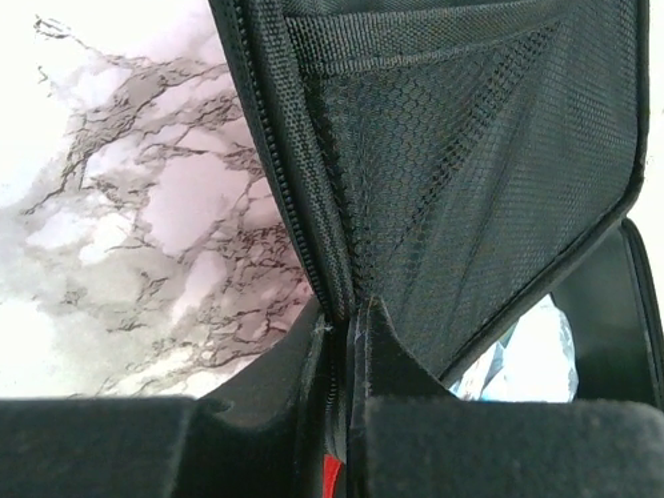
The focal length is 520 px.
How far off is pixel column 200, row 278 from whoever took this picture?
0.275 m
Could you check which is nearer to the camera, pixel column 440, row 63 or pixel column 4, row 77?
pixel column 440, row 63
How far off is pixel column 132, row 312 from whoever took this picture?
0.260 m
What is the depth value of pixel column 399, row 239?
0.158 m
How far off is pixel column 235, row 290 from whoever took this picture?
0.285 m
